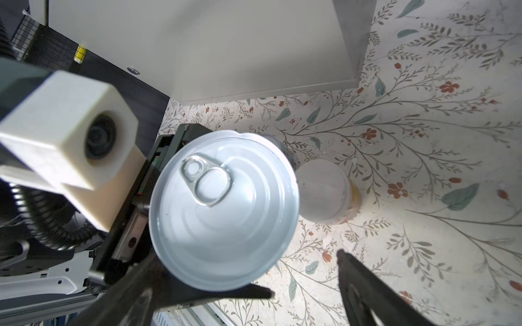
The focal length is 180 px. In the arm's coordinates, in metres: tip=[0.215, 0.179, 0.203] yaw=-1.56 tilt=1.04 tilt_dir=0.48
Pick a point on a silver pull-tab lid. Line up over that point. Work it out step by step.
Silver pull-tab lid: at (223, 208)
Where the gripper would land: (340, 250)
Error right in the image ≈ -0.003 m
Error up in the image ≈ 0.024 m
Image right, in the arm's axes = (cos(yaw), sin(yaw)) = (cos(-1.56), sin(-1.56)) = (0.011, -1.000)
Image up, in the arm's axes = (-sin(yaw), cos(yaw)) = (1.000, 0.011)
Move = error right · image right + error up · image up = -0.003 · (0.011, -1.000) + 0.024 · (1.000, 0.011) = (0.024, 0.003) m
New position = tip + move = (0.215, 0.179) + (0.024, 0.003) = (0.239, 0.182) m
Distance to move = √(0.024² + 0.003²) = 0.024 m
Lined up to begin with (within 0.02 m)? 0.024 ≥ 0.02, so no
